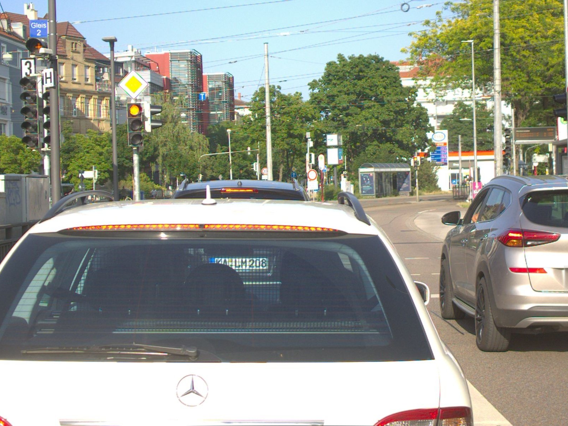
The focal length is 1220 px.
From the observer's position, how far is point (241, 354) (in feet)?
11.4

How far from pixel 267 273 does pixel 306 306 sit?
161 mm

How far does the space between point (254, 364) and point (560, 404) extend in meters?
5.91

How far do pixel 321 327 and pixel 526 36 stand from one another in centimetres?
6532

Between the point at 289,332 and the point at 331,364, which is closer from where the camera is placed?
the point at 331,364

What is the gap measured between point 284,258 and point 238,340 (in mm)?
284

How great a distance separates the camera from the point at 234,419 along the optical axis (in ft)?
10.8

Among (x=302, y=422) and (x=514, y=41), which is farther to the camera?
(x=514, y=41)

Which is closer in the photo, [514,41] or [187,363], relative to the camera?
[187,363]

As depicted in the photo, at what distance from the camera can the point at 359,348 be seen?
11.1 feet

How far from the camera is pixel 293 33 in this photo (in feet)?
191

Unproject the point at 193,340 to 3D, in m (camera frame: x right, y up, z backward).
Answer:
(-0.25, -0.35, -3.33)

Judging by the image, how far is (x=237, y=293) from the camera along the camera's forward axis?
3.61 m

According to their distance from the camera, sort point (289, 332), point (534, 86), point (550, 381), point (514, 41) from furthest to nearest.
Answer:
point (514, 41) > point (534, 86) > point (550, 381) > point (289, 332)

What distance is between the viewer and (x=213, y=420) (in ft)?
10.9

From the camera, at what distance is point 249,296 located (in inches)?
135

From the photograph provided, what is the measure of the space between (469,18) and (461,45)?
1.63 meters

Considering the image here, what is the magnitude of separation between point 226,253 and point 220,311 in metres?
0.26

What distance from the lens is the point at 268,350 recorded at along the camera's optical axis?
11.5 ft

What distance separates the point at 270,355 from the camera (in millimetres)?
3446

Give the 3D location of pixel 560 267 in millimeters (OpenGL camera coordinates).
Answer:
(2370, -464, -10440)

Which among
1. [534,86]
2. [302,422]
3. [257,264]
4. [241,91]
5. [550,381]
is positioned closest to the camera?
[302,422]

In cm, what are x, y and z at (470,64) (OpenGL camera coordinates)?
(1074, 848, -6984)
